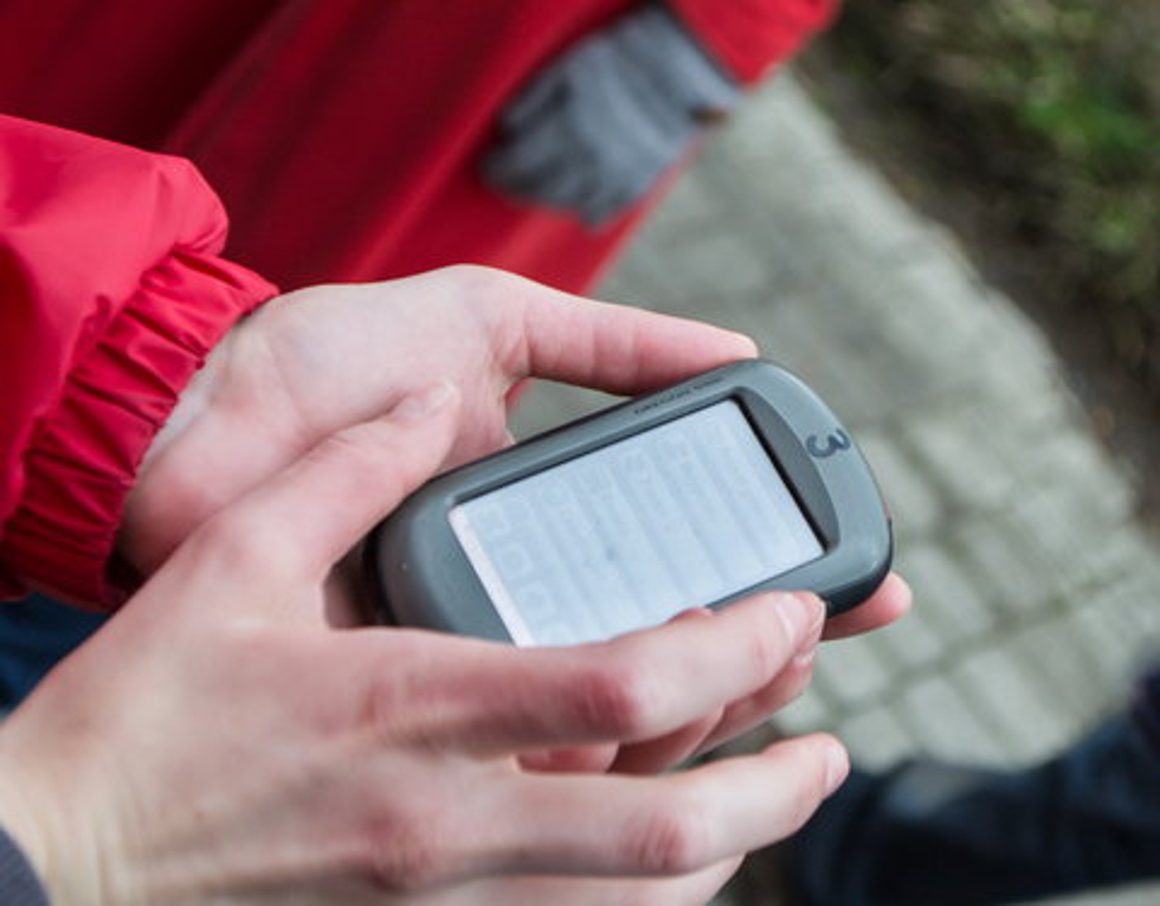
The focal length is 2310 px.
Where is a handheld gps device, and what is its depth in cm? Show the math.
Position in the image: (641, 515)
Endpoints: (370, 568), (868, 472)
Apparent size = sqrt((868 - 370)^2 + (568 - 472)^2) = 507 px
Physical size ≈ 10.5 cm
Distance = focal length * physical size / apparent size = 2310 * 10.5 / 507 = 47.8 cm
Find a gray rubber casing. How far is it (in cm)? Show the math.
Position in the image: (781, 428)
Endpoints: (366, 549), (868, 467)
Apparent size = sqrt((868 - 366)^2 + (549 - 467)^2) = 509 px
Physical size ≈ 10.5 cm
Distance = focal length * physical size / apparent size = 2310 * 10.5 / 509 = 47.7 cm
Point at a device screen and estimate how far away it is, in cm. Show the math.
Position in the image: (634, 532)
Endpoints: (479, 576), (789, 489)
Apparent size = sqrt((789 - 479)^2 + (576 - 489)^2) = 322 px
Physical size ≈ 6.6 cm
Distance = focal length * physical size / apparent size = 2310 * 6.6 / 322 = 47.3 cm
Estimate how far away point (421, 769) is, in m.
0.394
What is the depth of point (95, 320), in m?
0.437
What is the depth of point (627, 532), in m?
0.477
